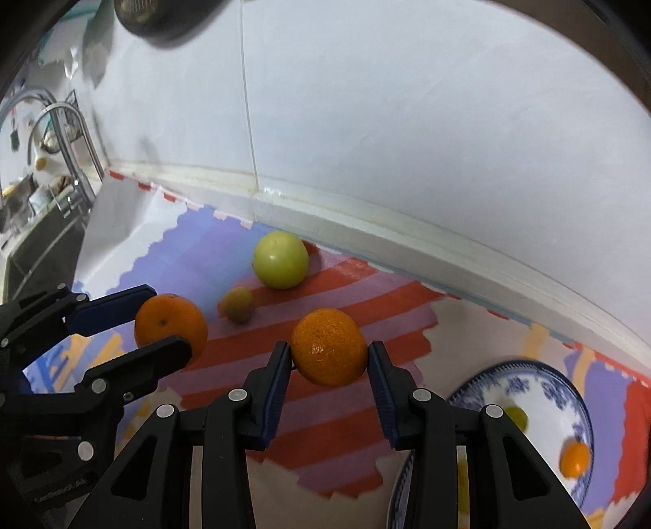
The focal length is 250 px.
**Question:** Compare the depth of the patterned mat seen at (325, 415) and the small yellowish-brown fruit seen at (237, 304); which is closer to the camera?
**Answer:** The patterned mat.

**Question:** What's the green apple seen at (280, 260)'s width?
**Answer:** Approximately 4.8 cm.

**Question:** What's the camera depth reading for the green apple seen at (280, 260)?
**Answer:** Approximately 19.5 cm.

